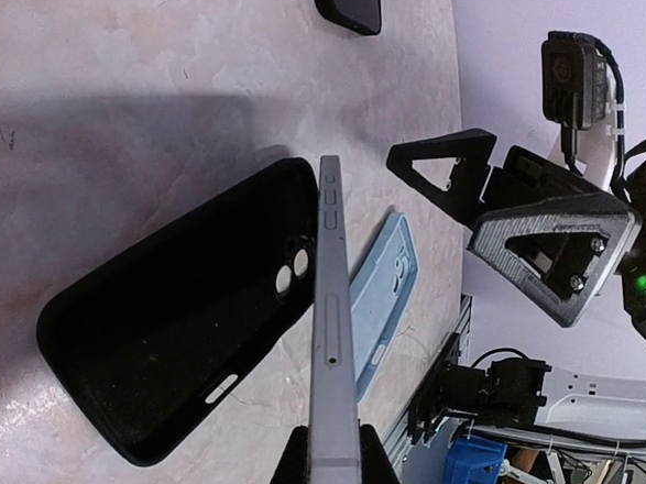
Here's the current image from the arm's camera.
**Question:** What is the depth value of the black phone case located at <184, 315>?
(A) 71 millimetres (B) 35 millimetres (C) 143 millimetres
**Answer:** C

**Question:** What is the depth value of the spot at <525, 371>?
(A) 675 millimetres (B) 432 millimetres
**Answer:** B

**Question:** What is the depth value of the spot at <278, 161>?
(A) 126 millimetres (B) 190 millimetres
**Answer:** B

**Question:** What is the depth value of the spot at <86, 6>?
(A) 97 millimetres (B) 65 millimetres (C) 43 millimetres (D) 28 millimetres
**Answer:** A

